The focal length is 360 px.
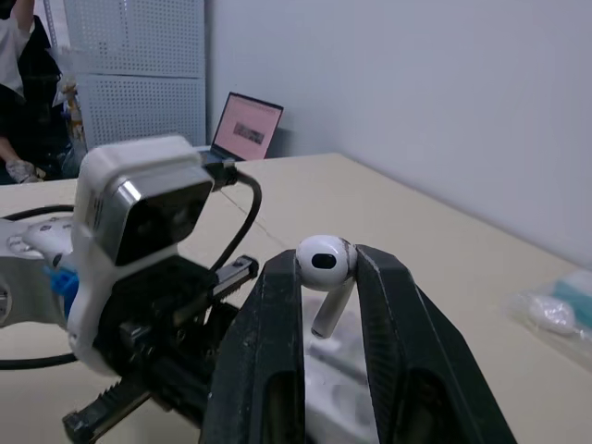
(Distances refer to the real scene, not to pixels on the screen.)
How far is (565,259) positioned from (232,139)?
1.01 metres

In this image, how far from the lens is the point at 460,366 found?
2.41 inches

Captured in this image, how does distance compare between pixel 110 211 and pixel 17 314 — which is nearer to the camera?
pixel 110 211

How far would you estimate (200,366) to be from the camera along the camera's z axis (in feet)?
0.47

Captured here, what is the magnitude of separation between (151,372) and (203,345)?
0.04 metres

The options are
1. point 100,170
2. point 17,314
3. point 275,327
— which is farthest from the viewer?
point 17,314

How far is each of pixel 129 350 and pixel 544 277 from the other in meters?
0.58

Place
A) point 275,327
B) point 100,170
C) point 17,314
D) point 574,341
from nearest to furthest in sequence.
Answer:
point 275,327
point 100,170
point 17,314
point 574,341

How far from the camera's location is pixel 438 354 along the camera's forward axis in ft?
0.20

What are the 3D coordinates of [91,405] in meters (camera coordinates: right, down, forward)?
(-0.077, 0.068, 0.134)

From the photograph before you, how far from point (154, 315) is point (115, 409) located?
0.120ft

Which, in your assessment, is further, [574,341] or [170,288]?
[574,341]

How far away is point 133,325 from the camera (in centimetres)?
14.5

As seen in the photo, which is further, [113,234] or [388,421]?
[113,234]

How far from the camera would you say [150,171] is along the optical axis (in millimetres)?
133

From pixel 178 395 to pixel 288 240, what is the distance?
15.39 inches

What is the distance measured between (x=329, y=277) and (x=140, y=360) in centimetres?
9.1

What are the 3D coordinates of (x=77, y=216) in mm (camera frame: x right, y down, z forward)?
(-86, -3, 141)

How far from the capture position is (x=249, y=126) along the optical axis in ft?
3.88

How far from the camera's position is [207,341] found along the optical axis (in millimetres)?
180

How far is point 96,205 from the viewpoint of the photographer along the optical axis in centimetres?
13.1

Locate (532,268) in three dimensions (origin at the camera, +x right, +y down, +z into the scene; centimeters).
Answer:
(35.9, 6.8, 55.0)

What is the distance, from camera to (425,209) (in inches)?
28.01
